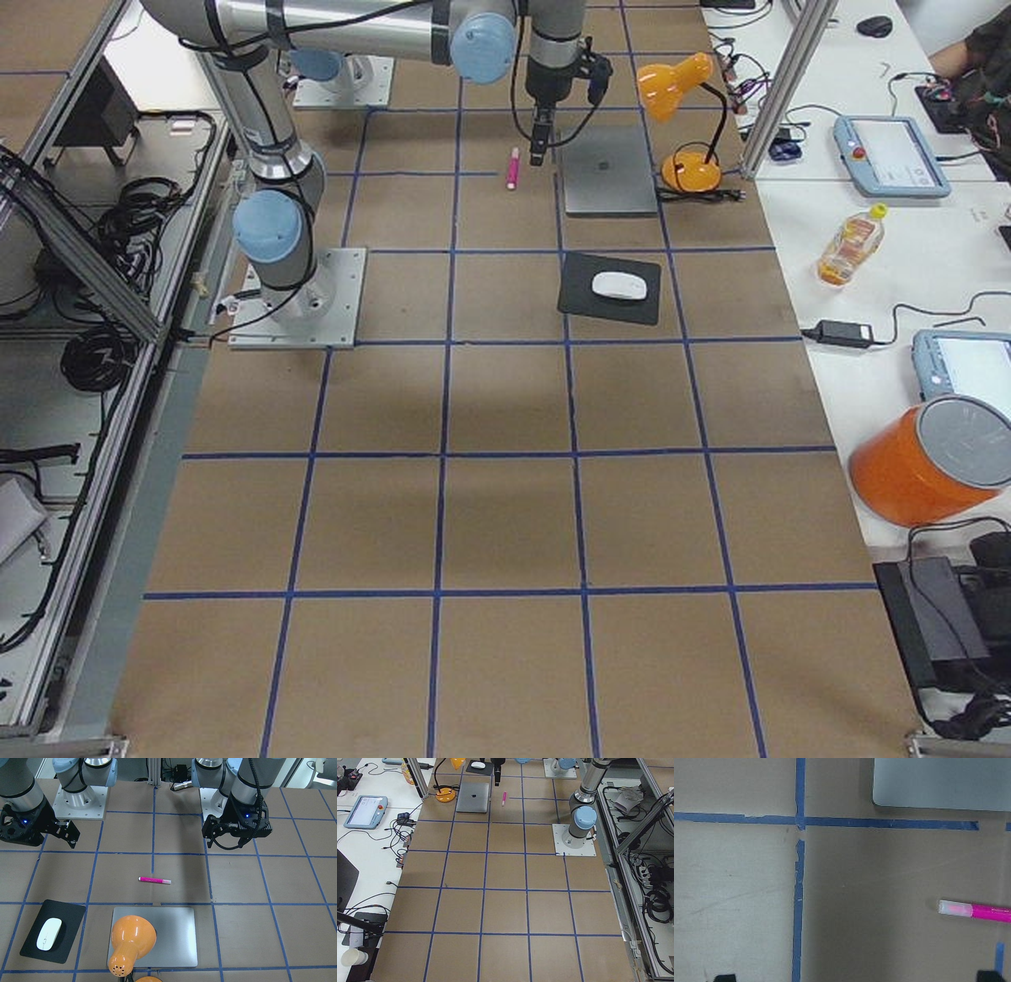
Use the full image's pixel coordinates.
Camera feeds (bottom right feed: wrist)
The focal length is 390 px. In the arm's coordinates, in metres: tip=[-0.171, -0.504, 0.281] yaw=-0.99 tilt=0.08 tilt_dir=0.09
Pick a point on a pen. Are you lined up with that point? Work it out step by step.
Pen: pixel (994, 913)
Spot straight below the gripper: (826, 881)
Gap right in the image ≈ 0.194 m
Gap up in the image ≈ -0.041 m
Image right, in the arm's axes = (cos(yaw), sin(yaw)) = (cos(-0.99), sin(-0.99)) = (0.549, -0.836)
Image up, in the arm's axes = (-sin(yaw), cos(yaw)) = (0.836, 0.549)
Move = gap right × image right + gap up × image up = 0.194 × (0.549, -0.836) + (-0.041) × (0.836, 0.549) = (0.072, -0.185) m
New position = tip + move = (-0.171, -0.504) + (0.072, -0.185) = (-0.099, -0.689) m
Length of the move = √(0.072² + (-0.185)²) = 0.199 m
Lined up (within 0.02 m)? 0.199 ≥ 0.02, so no
